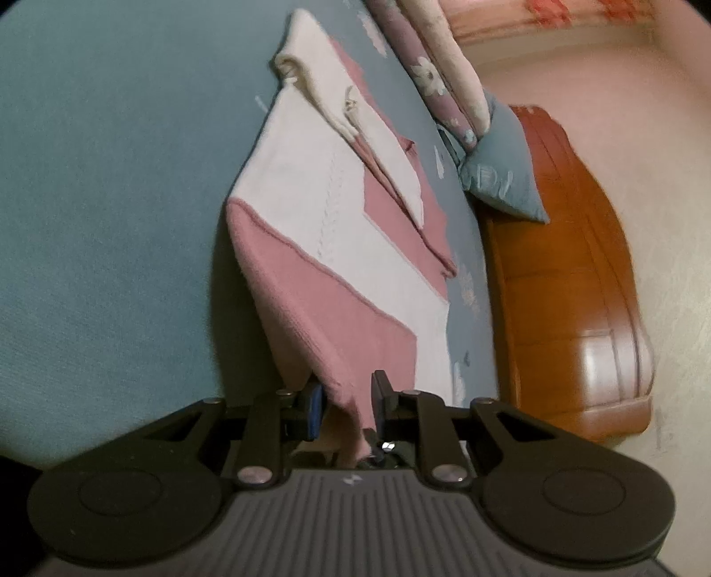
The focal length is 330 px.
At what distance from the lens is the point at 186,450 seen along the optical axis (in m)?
0.063

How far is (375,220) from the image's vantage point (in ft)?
1.189

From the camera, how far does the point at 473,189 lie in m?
1.102

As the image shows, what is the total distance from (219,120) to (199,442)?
192 millimetres

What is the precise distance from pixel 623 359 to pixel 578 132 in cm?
128.6

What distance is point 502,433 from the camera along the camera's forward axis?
70mm

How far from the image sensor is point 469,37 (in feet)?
5.562

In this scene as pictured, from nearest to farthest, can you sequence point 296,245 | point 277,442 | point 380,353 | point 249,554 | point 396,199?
point 249,554 < point 277,442 < point 296,245 < point 380,353 < point 396,199

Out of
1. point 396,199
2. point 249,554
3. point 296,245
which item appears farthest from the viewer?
point 396,199

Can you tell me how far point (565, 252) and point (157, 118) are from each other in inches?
52.18

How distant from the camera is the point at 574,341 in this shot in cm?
94.3

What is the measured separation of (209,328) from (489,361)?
0.920 meters

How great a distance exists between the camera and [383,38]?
0.690 meters

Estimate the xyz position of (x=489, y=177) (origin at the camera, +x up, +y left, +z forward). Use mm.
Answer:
(449, -504, 1076)

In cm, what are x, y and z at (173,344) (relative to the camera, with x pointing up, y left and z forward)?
(-2.0, 8.1, 13.4)

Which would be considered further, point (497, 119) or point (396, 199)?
point (497, 119)

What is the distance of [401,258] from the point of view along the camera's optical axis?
0.408m

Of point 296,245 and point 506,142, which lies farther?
point 506,142

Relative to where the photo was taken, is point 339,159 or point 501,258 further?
point 501,258

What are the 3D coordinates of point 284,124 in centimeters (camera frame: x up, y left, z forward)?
(14.1, 5.4, 23.4)

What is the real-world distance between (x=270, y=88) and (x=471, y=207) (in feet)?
3.658

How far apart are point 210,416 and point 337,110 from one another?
0.338m

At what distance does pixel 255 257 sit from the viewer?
16.8 cm
